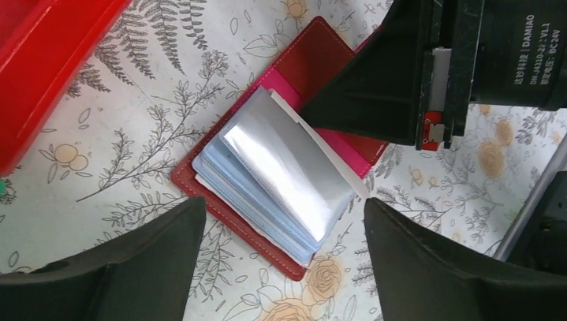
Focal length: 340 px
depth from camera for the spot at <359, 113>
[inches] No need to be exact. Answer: 8
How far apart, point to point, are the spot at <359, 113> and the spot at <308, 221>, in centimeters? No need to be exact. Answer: 7
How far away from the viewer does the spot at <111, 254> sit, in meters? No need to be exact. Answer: 0.08
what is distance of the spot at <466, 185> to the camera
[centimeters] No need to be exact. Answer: 31
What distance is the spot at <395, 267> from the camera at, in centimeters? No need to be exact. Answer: 11
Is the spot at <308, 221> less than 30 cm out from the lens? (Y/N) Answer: Y.
